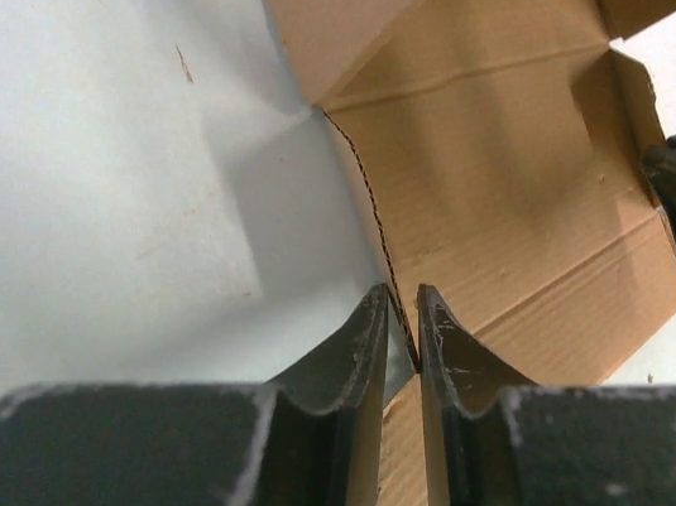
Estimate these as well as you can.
(1) How far does the TCP still need to travel forward to reach the level of the box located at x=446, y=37? Roughly is fine.
Solution: 3 inches
(2) gripper axis vs the box: inside 0.9 inches?
Solution: no
